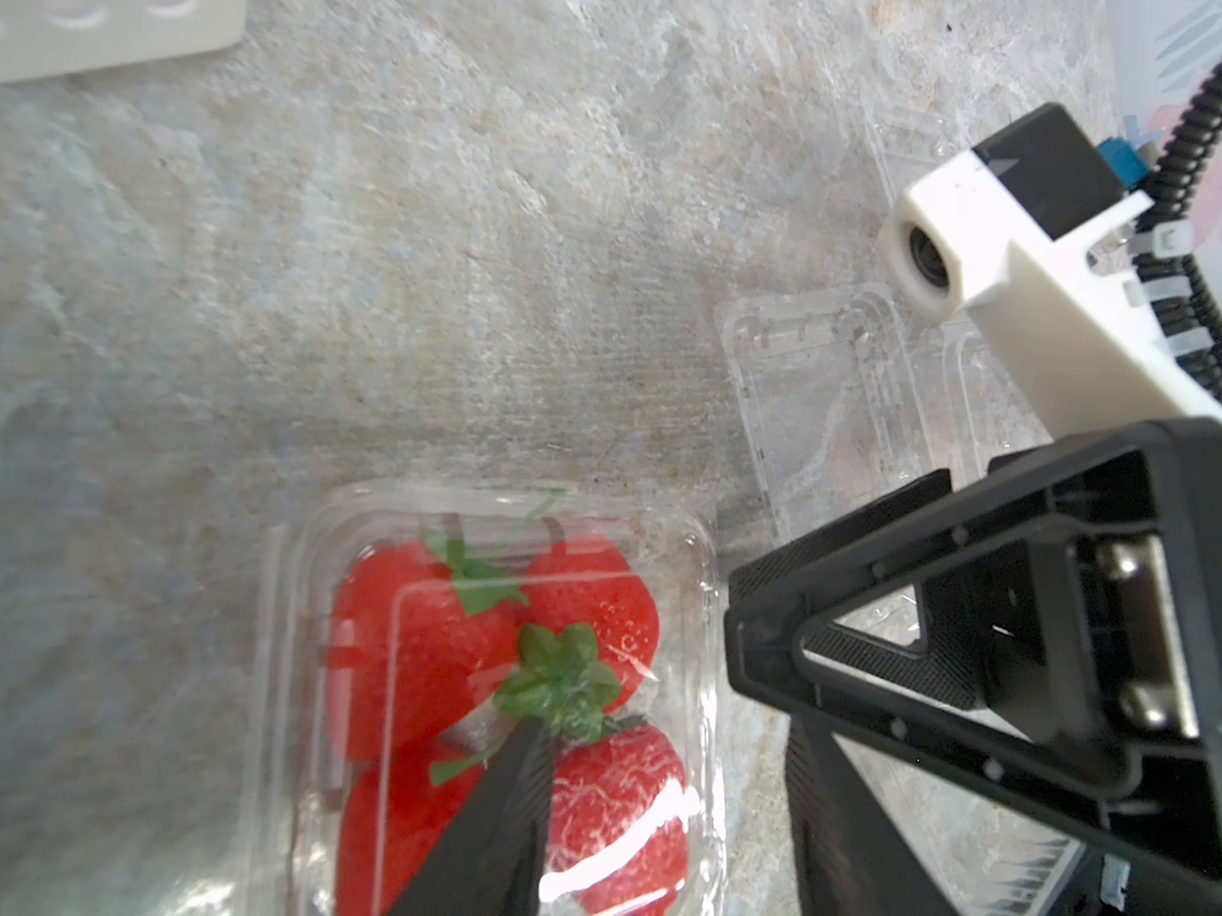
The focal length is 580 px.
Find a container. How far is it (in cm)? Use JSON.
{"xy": [418, 580], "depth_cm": 11.8}
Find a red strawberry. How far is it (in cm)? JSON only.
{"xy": [619, 781], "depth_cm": 13.2}
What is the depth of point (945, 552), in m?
0.109
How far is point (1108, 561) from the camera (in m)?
0.098
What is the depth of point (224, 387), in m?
0.130
